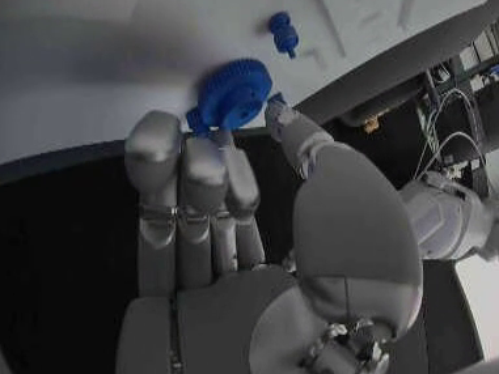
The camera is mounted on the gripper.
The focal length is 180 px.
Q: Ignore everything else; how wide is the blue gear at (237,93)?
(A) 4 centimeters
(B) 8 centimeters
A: (A)
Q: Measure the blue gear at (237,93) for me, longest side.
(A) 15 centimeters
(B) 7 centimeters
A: (B)
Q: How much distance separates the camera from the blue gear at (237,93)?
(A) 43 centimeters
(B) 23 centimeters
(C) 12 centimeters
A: (C)
